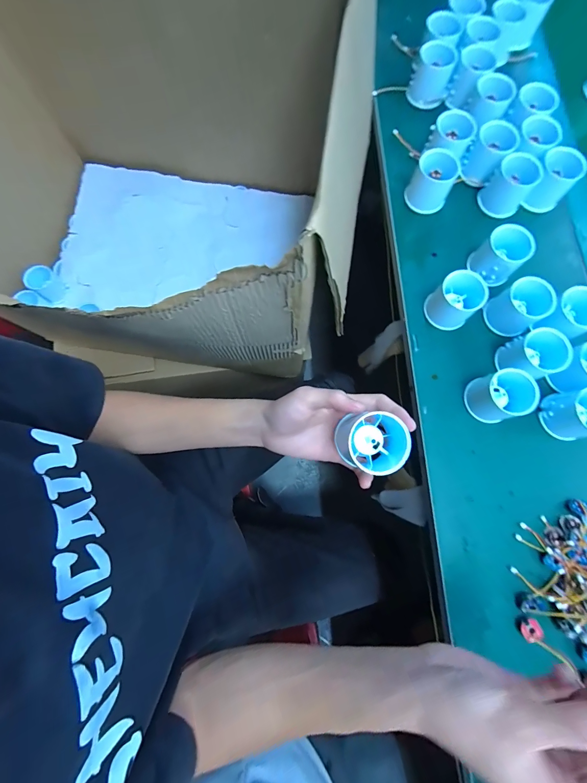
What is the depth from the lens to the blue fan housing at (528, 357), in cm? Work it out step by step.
Opposite edges: (496, 368), (570, 342)
Physical size across the line of sight: about 9.3 cm
Apparent size = sqrt((570 - 496)^2 + (368 - 342)^2) = 78 px
Focal length: about 310 px
Distance from the camera = focal length * physical size / apparent size = 310 * 9.3 / 78 = 37.0 cm
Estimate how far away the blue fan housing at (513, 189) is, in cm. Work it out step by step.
Opposite edges: (533, 155), (486, 215)
Physical size across the line of sight: about 10.4 cm
Apparent size = sqrt((533 - 486)^2 + (215 - 155)^2) = 76 px
Distance from the camera = focal length * physical size / apparent size = 310 * 10.4 / 76 = 42.4 cm
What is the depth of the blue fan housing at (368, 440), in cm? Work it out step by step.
Opposite edges: (334, 444), (411, 444)
Physical size across the line of sight: about 7.0 cm
Apparent size = 411 - 334 = 77 px
Distance from the camera = focal length * physical size / apparent size = 310 * 7.0 / 77 = 28.2 cm
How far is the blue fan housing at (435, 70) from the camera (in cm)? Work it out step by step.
Opposite edges: (443, 41), (420, 109)
Physical size across the line of sight: about 10.8 cm
Apparent size = sqrt((443 - 420)^2 + (109 - 41)^2) = 72 px
Distance from the camera = focal length * physical size / apparent size = 310 * 10.8 / 72 = 46.5 cm
